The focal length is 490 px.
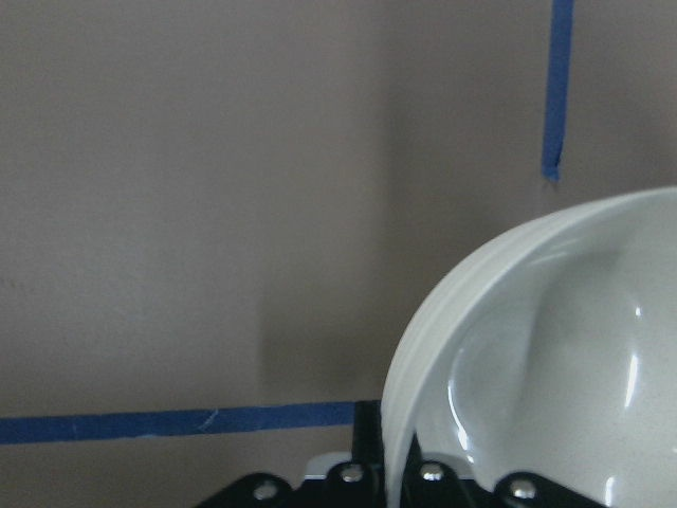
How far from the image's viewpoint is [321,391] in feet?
0.647

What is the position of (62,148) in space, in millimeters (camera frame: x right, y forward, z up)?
(-99, 174, 38)

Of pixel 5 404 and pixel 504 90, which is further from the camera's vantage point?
pixel 504 90

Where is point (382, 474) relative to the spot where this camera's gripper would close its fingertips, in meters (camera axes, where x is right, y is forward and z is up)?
(-0.002, -0.038, 0.003)

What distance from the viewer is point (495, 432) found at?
0.208 metres

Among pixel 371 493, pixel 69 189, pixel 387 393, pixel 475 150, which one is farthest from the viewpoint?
pixel 475 150

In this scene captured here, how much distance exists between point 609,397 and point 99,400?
204 millimetres

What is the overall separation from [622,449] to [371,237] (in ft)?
0.448

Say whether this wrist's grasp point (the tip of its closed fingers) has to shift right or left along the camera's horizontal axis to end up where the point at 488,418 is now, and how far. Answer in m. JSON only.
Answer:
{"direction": "right", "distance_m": 0.050}

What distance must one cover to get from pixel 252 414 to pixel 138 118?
120mm

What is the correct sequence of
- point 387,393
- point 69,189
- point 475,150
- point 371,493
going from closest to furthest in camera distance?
point 371,493 → point 387,393 → point 69,189 → point 475,150

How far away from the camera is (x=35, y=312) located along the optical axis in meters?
0.177

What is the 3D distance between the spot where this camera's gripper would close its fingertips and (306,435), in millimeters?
48

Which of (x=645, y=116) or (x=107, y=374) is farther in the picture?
(x=645, y=116)

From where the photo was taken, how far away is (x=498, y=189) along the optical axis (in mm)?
204

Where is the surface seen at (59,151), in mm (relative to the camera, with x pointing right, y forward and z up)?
(-100, 174, 37)

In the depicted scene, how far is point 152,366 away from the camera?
185mm

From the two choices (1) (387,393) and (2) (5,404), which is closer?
(1) (387,393)

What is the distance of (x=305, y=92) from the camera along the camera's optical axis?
18.7cm

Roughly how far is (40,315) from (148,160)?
0.224ft

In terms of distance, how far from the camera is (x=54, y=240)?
0.577 feet

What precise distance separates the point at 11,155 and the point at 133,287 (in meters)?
0.062

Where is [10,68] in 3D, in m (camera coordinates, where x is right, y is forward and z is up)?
(-0.115, 0.169, 0.065)

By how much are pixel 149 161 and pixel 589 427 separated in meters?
0.206

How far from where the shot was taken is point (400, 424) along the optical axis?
5.33 inches

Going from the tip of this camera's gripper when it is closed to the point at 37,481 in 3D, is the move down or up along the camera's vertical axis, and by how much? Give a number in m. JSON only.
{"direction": "down", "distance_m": 0.026}

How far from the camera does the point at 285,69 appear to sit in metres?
0.185
